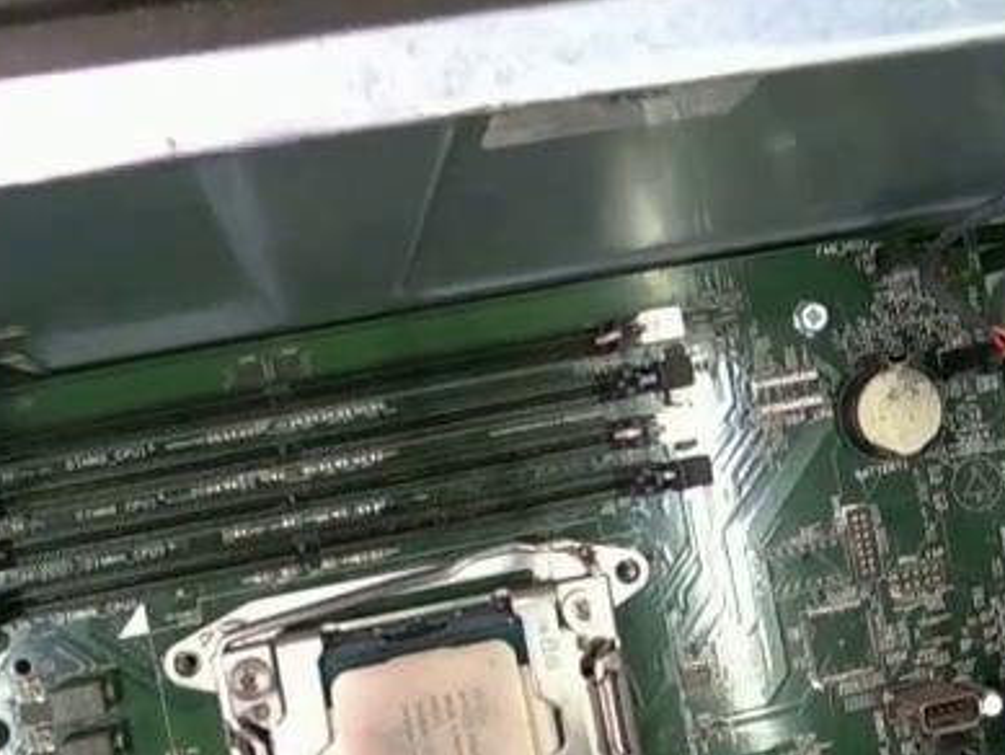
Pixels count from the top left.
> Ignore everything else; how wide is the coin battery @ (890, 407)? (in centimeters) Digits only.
2.4
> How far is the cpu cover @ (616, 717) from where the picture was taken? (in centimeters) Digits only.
21.5
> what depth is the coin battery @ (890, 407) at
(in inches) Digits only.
8.8
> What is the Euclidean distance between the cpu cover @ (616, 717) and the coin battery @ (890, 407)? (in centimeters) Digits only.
9.0
